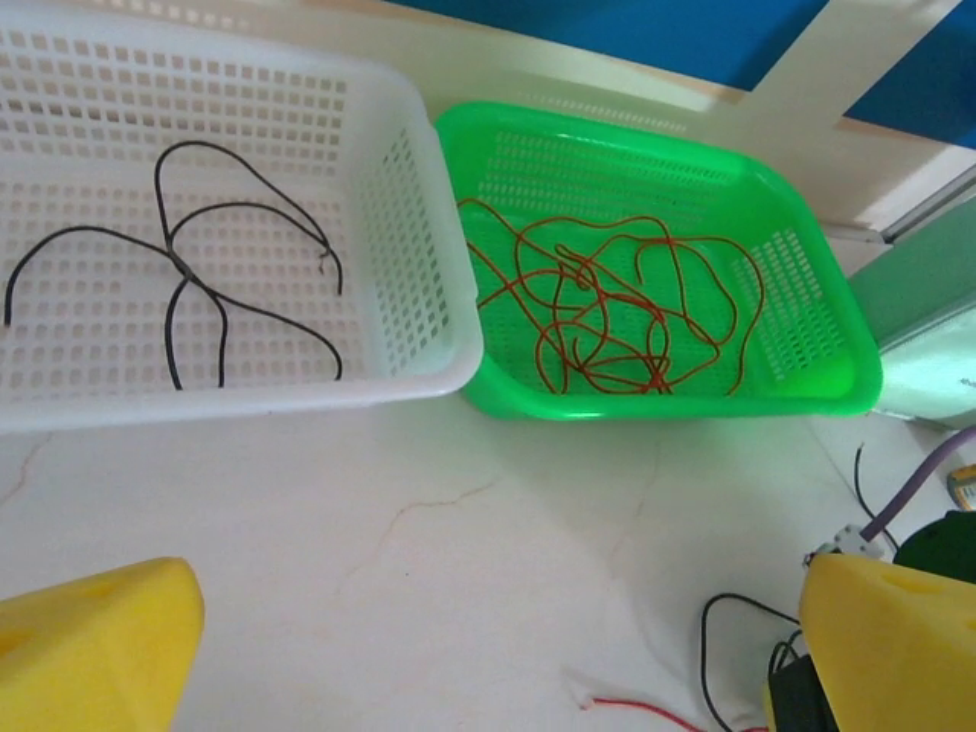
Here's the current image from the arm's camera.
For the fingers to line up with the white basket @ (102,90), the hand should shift 10 inches left.
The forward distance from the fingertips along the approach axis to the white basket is 14 inches.
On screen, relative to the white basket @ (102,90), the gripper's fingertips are lower.
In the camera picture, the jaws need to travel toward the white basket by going up.
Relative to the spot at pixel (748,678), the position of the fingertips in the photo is higher.
